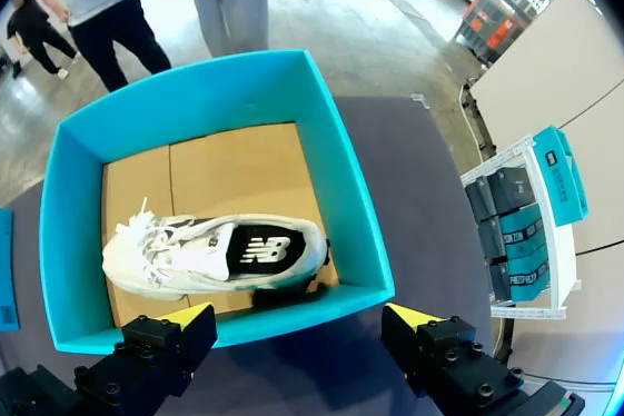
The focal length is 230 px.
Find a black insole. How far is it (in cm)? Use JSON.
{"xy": [260, 249], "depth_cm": 20.7}
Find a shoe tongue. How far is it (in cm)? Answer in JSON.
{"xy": [201, 255], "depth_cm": 19.7}
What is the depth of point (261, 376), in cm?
27.4
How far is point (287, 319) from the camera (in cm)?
17.8
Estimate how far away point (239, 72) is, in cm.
24.5
